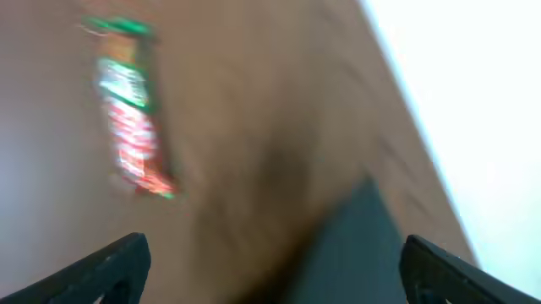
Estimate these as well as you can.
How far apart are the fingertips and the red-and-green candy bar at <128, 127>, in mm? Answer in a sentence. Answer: The Euclidean distance from the gripper fingertips to the red-and-green candy bar at <128, 127> is 158 millimetres.
